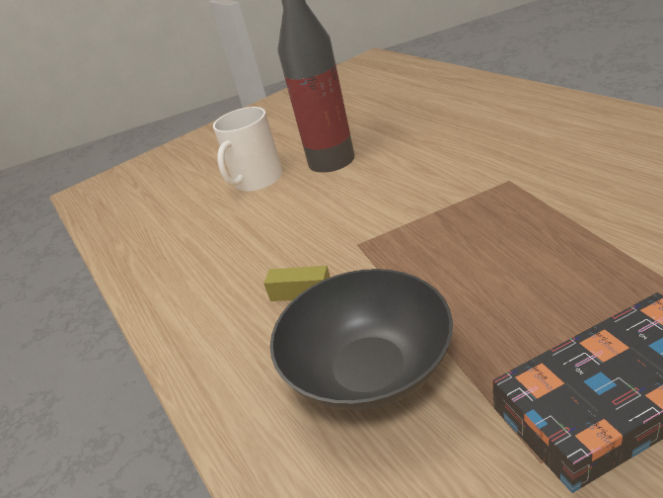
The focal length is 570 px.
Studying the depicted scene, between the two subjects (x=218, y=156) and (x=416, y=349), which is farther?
(x=218, y=156)

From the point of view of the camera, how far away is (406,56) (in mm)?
1201

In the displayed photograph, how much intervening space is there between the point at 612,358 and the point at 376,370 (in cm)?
19.7

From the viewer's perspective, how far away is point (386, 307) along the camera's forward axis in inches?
22.64

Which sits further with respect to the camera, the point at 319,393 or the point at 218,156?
the point at 218,156

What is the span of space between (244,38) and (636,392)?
1.741 metres

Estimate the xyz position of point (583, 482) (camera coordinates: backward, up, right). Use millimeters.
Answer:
(-408, -166, 179)

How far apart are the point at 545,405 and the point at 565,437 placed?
2.9 cm

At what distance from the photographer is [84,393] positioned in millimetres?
1863

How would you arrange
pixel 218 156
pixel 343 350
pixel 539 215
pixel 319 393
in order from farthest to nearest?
pixel 218 156
pixel 539 215
pixel 343 350
pixel 319 393

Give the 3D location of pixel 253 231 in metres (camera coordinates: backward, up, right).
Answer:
(-0.780, 0.024, -0.109)

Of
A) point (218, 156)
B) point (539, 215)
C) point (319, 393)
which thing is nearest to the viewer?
point (319, 393)

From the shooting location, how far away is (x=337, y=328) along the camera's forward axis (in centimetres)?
57.7

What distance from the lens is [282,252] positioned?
72.5 cm

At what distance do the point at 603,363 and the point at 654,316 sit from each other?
2.68 inches

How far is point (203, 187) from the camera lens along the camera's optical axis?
921 mm

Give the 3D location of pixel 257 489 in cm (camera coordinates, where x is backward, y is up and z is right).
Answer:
(-46.3, -19.7, -6.1)

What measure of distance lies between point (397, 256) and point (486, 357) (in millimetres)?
183

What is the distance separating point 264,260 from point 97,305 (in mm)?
1770

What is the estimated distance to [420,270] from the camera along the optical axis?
64.0 cm

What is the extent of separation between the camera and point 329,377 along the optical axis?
536 millimetres

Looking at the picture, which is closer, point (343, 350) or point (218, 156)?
point (343, 350)

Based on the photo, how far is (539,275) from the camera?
0.594 m
